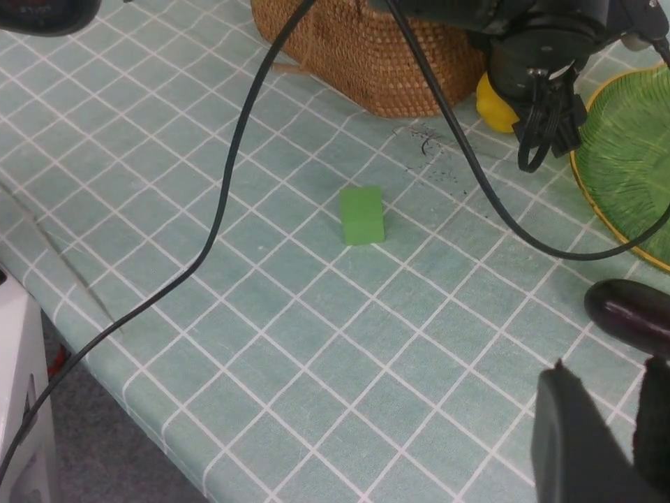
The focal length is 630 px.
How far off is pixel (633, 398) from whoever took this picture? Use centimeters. 44.3
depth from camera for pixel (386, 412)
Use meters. 0.458
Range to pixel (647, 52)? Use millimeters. 637
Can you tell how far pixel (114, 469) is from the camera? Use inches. 50.2
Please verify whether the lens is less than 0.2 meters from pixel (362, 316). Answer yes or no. No.
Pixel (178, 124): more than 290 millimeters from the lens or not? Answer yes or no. Yes.
